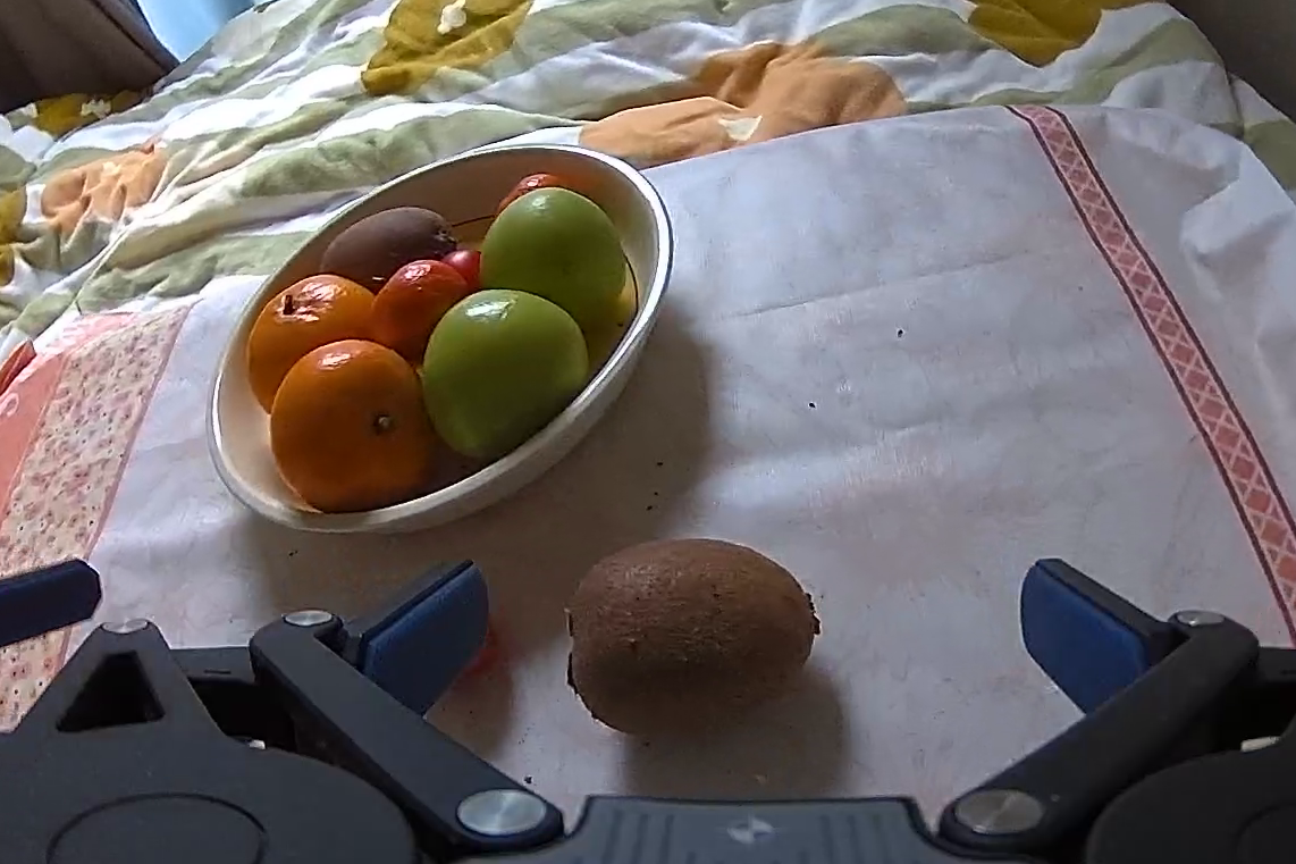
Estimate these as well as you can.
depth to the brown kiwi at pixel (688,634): 0.193 m
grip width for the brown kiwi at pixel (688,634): 0.060 m
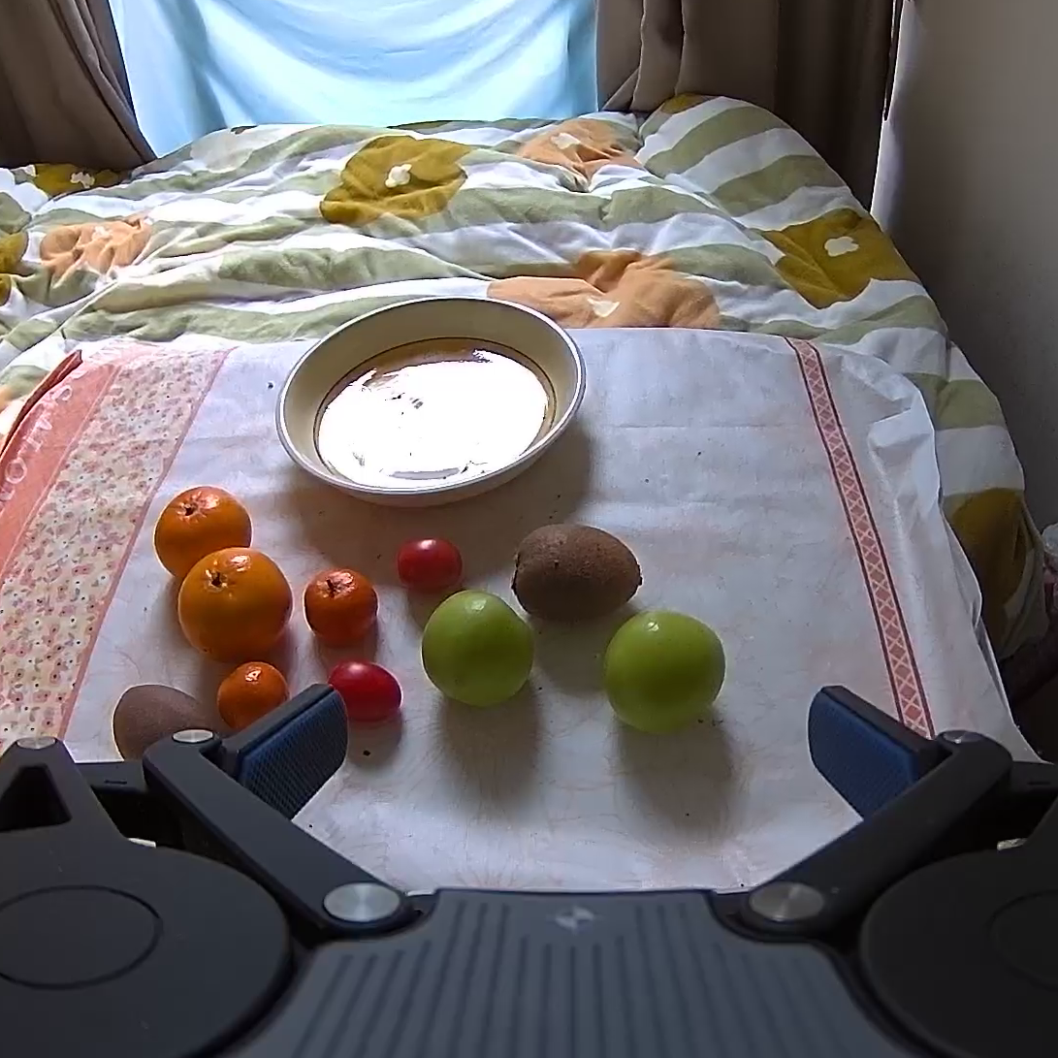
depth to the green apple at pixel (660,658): 0.305 m
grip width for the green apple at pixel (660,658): 0.053 m
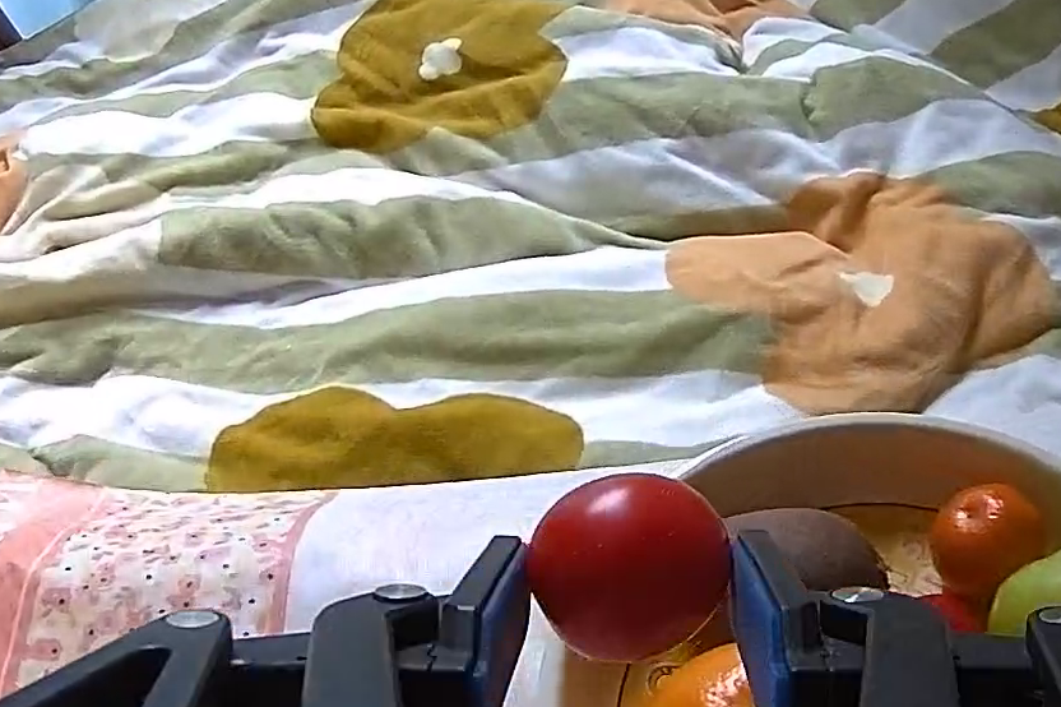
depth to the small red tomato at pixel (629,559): 0.138 m
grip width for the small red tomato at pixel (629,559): 0.030 m
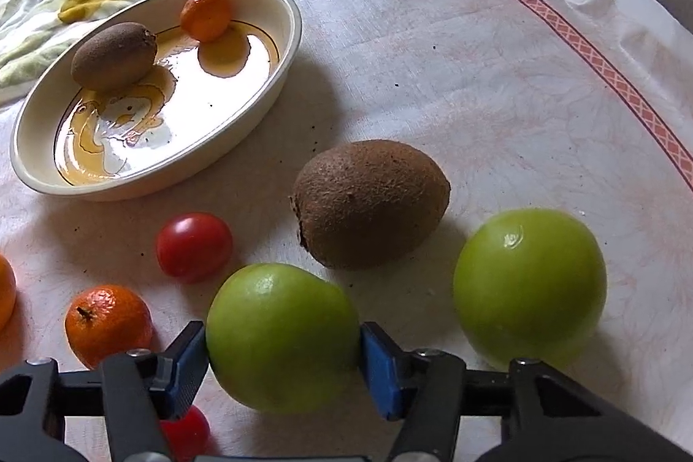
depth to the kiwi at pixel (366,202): 0.159 m
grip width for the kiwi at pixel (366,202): 0.061 m
